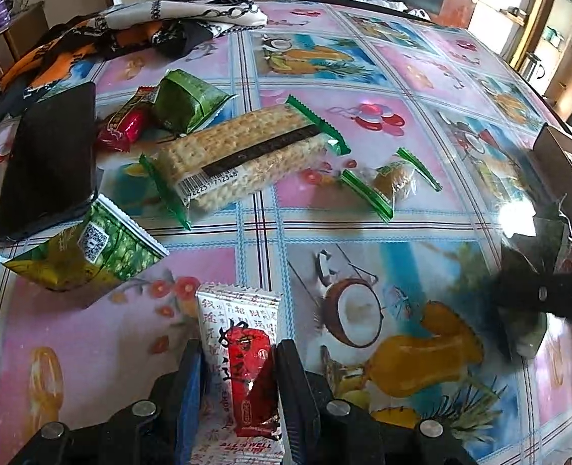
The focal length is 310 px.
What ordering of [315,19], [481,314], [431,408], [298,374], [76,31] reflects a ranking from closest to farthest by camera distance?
[298,374] → [431,408] → [481,314] → [76,31] → [315,19]

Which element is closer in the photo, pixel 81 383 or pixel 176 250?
pixel 81 383

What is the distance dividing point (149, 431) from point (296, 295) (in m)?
0.091

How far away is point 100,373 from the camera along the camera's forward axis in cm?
10.8

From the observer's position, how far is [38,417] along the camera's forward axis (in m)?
0.088

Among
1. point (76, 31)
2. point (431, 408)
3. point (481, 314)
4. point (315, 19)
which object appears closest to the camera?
point (431, 408)

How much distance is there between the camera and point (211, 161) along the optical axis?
156 mm

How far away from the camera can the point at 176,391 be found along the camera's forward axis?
0.259 ft

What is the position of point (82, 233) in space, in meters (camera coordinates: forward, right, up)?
(0.097, -0.074, 0.001)

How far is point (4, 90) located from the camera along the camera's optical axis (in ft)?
0.750

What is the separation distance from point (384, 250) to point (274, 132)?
0.089 meters

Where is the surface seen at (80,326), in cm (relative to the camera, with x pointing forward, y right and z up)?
(11.7, -9.6, -4.3)

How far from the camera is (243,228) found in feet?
0.516

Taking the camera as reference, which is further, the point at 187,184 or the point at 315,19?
the point at 315,19

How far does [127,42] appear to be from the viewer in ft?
0.896

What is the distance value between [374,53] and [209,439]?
0.385 metres

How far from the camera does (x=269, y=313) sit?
0.387 feet

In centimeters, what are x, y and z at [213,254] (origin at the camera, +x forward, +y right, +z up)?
(14.7, -3.5, -1.1)

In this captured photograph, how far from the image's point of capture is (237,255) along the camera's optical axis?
0.486 feet

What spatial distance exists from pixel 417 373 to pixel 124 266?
14.1 cm

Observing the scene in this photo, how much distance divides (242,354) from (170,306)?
0.151ft

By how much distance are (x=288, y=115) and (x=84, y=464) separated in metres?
0.195

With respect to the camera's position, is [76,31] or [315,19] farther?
[315,19]
